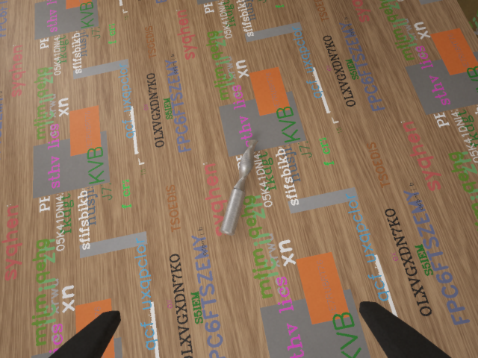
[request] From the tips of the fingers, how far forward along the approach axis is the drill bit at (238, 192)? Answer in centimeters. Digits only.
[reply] 15.0
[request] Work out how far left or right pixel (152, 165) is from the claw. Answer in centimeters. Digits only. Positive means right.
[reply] -7.8
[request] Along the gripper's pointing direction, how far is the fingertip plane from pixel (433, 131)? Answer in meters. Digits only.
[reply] 0.176
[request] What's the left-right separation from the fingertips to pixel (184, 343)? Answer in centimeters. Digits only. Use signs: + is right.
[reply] -4.1
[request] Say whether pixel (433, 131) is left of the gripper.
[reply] no
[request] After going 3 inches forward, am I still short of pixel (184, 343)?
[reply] yes
